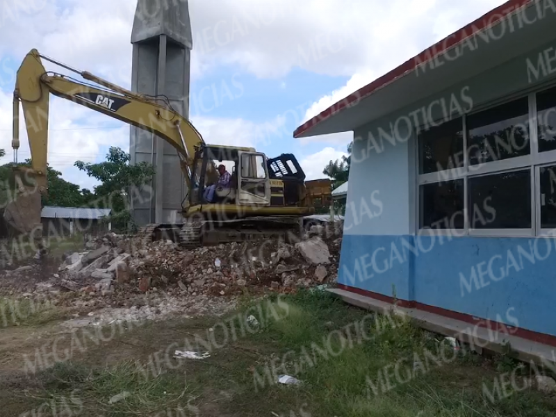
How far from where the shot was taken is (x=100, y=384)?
4.30 metres

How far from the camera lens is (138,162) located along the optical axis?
2136 centimetres

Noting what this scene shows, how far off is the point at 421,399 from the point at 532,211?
2073mm

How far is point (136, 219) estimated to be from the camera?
21.9 m

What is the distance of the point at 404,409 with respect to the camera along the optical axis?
3537mm

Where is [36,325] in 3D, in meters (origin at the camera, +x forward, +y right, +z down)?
(7.02, -3.45, 1.68)

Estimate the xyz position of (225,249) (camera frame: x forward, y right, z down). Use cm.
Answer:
(1130, -121, 95)

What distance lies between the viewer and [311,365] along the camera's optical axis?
185 inches

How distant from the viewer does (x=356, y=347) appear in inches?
202

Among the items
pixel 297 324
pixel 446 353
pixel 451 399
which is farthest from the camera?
pixel 297 324

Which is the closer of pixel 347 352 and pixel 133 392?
pixel 133 392

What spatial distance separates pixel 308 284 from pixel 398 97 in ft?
14.5

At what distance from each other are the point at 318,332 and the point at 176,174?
17.3 metres

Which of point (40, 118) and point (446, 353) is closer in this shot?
point (446, 353)

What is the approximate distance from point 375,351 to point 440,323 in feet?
2.73

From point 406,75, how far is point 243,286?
18.1ft

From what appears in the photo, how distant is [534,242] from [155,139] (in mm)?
19317

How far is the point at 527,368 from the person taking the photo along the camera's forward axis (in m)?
4.17

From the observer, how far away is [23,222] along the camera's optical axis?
973 cm

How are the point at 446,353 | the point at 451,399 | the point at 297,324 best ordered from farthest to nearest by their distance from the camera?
the point at 297,324 > the point at 446,353 > the point at 451,399

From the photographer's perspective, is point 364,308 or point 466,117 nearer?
point 466,117

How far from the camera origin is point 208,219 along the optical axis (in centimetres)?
1246

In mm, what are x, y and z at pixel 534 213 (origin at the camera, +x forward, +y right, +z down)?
(4562, 2381, 42)
